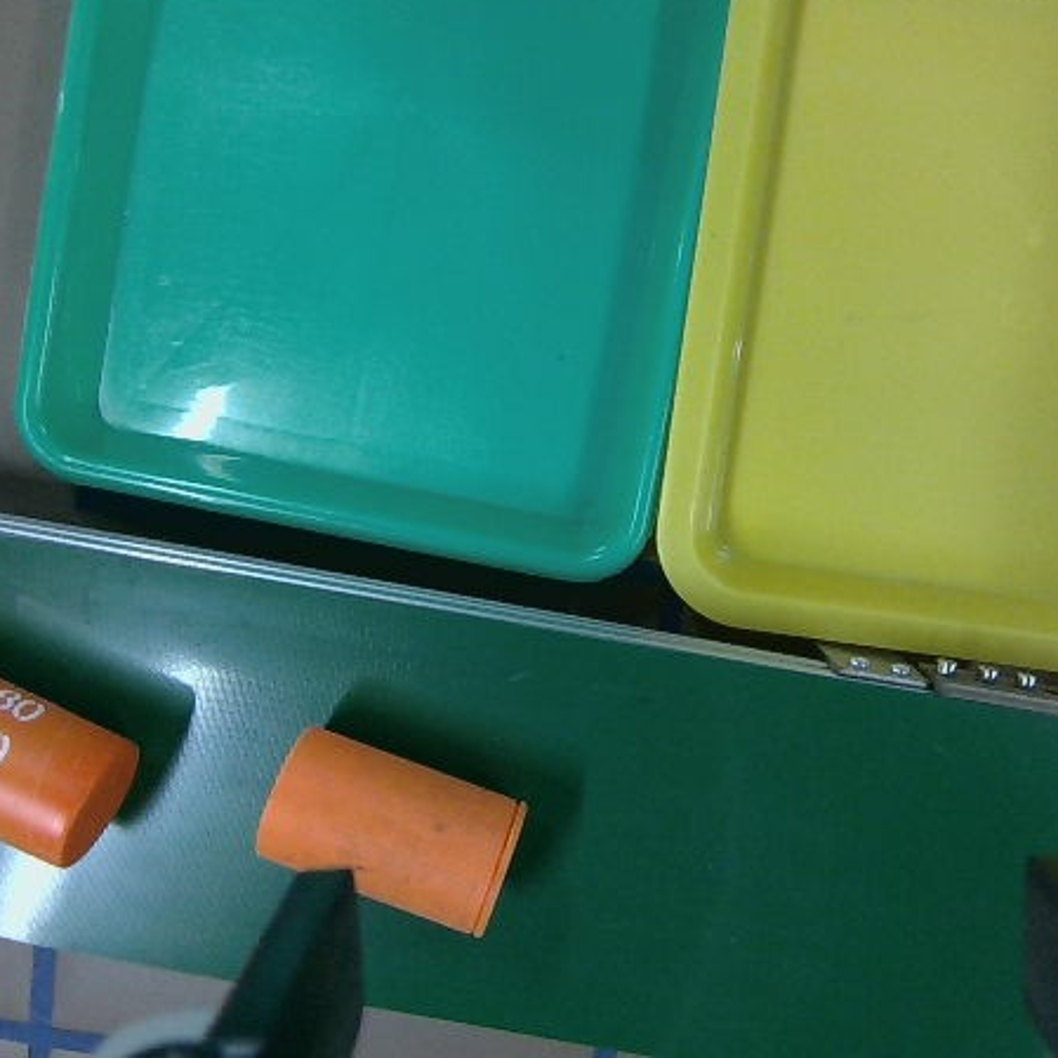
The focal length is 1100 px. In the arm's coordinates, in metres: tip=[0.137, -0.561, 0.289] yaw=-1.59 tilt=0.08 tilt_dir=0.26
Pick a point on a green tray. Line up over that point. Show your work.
Green tray: at (375, 175)
Where the gripper would land: (655, 637)
Error right in the picture ≈ -0.106 m
Error up in the picture ≈ 0.177 m
Picture right, in the arm's axes = (cos(yaw), sin(yaw)) = (cos(-1.59), sin(-1.59)) = (-0.019, -1.000)
Picture up, in the arm's axes = (-sin(yaw), cos(yaw)) = (1.000, -0.019)
Move = error right · picture right + error up · picture up = -0.106 · (-0.019, -1.000) + 0.177 · (1.000, -0.019) = (0.179, 0.103) m
New position = tip + move = (0.137, -0.561) + (0.179, 0.103) = (0.316, -0.458) m
Distance to move = √(0.179² + 0.103²) = 0.207 m
Already lined up (within 0.02 m)? 0.207 ≥ 0.02, so no
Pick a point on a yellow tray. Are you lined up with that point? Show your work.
Yellow tray: at (1014, 387)
Where the gripper would land: (655, 637)
Error right in the picture ≈ 0.145 m
Error up in the picture ≈ 0.089 m
Picture right, in the arm's axes = (cos(yaw), sin(yaw)) = (cos(-1.59), sin(-1.59)) = (-0.019, -1.000)
Picture up, in the arm's axes = (-sin(yaw), cos(yaw)) = (1.000, -0.019)
Move = error right · picture right + error up · picture up = 0.145 · (-0.019, -1.000) + 0.089 · (1.000, -0.019) = (0.086, -0.147) m
New position = tip + move = (0.137, -0.561) + (0.086, -0.147) = (0.223, -0.708) m
Distance to move = √(0.086² + (-0.147)²) = 0.170 m
Lined up (within 0.02 m)? 0.170 ≥ 0.02, so no
